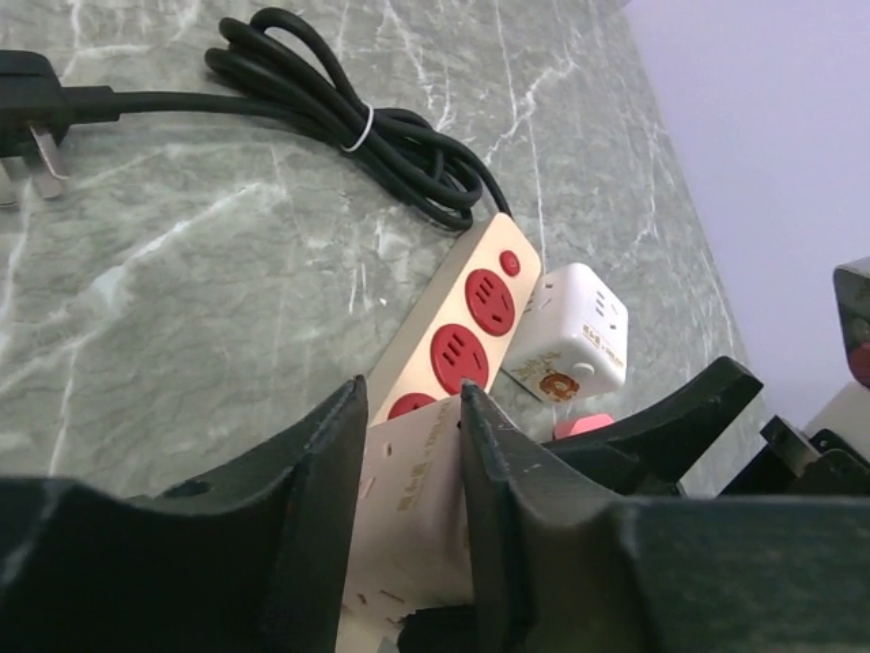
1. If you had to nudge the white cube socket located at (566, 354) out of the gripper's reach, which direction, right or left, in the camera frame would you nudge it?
Right.
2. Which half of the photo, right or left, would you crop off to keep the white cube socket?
Left.
